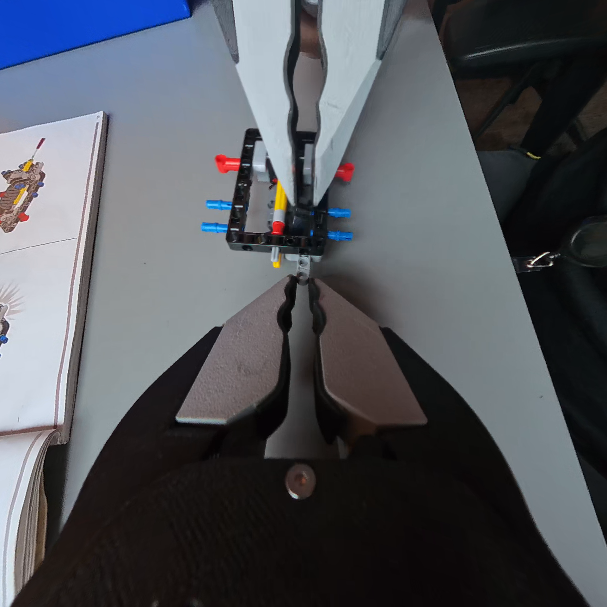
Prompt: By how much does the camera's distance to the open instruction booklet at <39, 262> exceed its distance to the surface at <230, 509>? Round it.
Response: by 6 in

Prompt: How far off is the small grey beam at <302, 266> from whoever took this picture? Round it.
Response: I'd estimate 6 in.

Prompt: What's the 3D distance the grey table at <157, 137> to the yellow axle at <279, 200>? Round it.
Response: Approximately 6 in.

